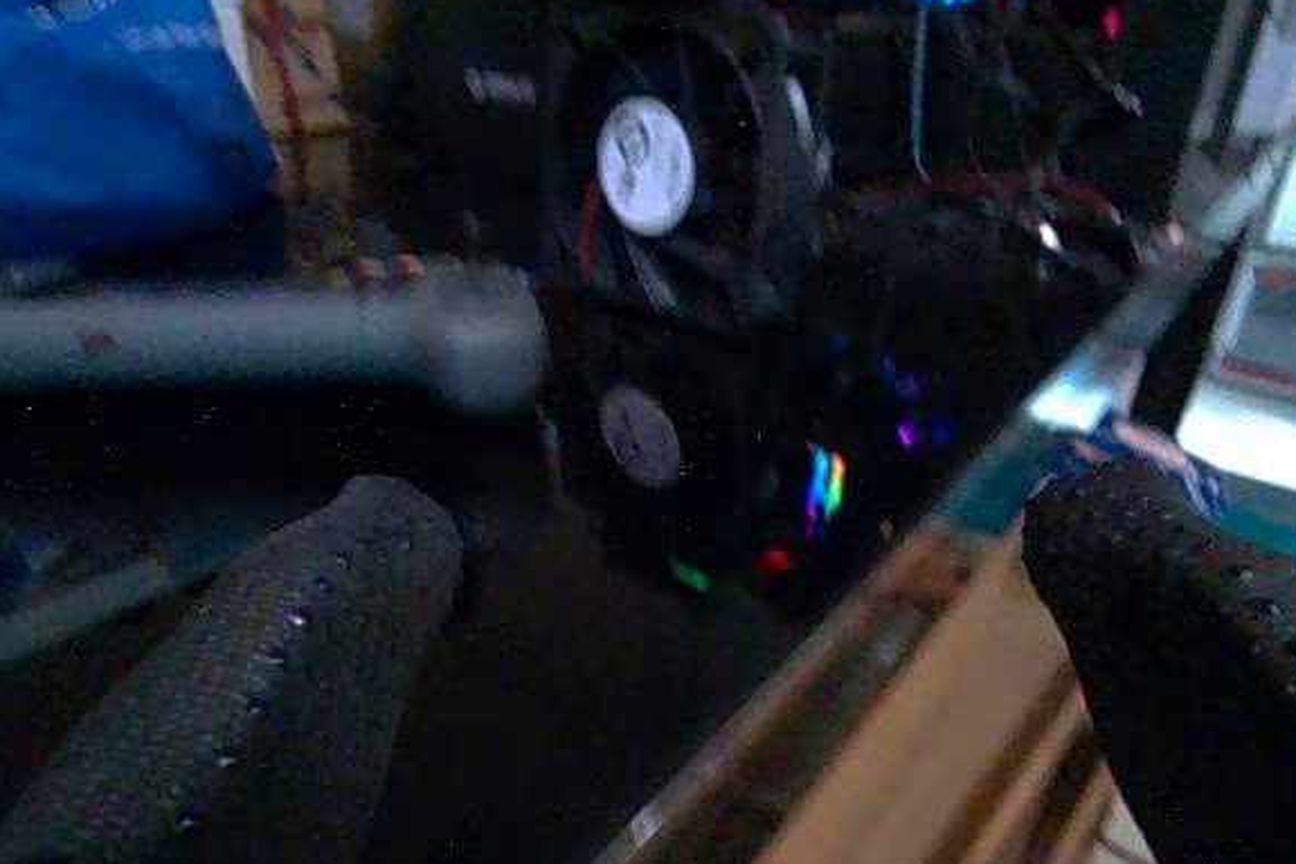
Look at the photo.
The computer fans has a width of 124 millimeters.
